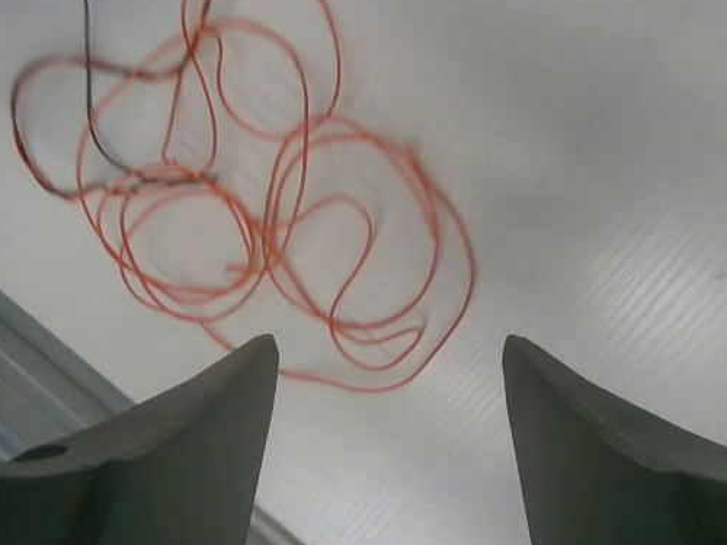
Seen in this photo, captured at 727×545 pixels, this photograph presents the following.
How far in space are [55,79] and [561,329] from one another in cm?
32.0

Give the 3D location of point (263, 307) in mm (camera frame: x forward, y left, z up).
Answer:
(323, 56, -20)

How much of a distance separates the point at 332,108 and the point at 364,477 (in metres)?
0.202

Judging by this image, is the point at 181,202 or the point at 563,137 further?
the point at 181,202

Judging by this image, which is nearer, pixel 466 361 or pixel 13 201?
pixel 466 361

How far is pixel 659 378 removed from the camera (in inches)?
10.18

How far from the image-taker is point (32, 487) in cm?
5.1

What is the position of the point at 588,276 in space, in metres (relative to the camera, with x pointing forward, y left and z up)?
(0.263, -0.106, -0.002)

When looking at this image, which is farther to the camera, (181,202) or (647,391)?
(181,202)

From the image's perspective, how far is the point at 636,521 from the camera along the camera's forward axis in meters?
0.068

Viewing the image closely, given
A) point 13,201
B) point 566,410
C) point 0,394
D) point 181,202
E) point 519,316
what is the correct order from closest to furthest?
point 566,410 → point 519,316 → point 181,202 → point 13,201 → point 0,394

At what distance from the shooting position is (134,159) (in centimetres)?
33.5

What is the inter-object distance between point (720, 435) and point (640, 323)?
0.064m

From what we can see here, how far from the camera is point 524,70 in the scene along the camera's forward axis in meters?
0.259

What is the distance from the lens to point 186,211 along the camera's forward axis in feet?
1.080

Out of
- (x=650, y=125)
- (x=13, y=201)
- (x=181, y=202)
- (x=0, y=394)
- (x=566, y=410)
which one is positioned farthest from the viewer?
(x=0, y=394)

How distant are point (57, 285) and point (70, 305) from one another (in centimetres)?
1.6

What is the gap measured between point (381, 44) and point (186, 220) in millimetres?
146

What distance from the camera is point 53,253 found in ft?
1.204

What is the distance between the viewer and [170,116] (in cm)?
32.3

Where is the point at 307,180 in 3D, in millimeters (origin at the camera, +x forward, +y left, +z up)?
(302, 29, 48)

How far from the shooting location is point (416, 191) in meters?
0.284

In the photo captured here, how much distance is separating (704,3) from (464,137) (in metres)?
0.113
